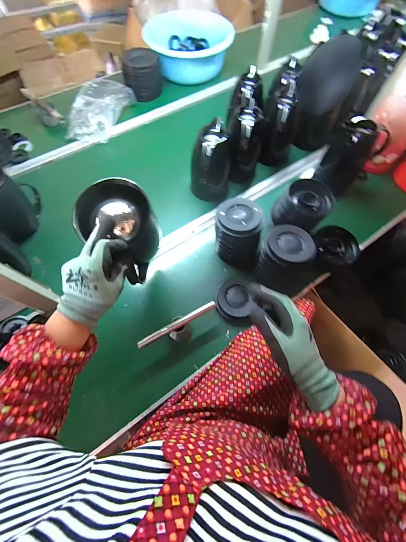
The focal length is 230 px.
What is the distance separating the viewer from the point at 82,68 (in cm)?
123.1

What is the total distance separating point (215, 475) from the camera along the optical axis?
0.239m

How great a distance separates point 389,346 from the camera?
87.6cm

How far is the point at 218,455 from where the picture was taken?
26.6cm

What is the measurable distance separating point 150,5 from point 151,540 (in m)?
2.241

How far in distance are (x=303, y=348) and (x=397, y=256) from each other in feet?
2.386

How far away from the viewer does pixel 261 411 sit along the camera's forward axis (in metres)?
0.432

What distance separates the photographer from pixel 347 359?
63.0 centimetres

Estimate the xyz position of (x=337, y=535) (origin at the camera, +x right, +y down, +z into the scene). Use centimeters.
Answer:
(12.9, 25.3, 22.1)

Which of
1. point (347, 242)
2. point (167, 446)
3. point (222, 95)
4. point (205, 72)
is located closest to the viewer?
point (167, 446)

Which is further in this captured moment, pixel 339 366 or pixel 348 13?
pixel 348 13

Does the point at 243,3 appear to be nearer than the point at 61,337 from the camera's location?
No

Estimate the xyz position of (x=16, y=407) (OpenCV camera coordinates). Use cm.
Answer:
(-22.6, 16.6, 28.1)

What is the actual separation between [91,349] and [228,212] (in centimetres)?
43.6

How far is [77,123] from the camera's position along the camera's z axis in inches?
34.32

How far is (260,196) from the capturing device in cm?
78.5

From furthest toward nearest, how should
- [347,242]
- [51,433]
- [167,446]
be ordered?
[347,242] → [51,433] → [167,446]

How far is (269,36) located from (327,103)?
1.796 ft

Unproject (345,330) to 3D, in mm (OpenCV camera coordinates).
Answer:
(392, 163, 636)

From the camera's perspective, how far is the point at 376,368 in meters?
0.603

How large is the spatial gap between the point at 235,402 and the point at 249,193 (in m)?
0.645

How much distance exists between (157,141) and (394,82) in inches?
31.43

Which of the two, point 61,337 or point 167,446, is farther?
point 61,337
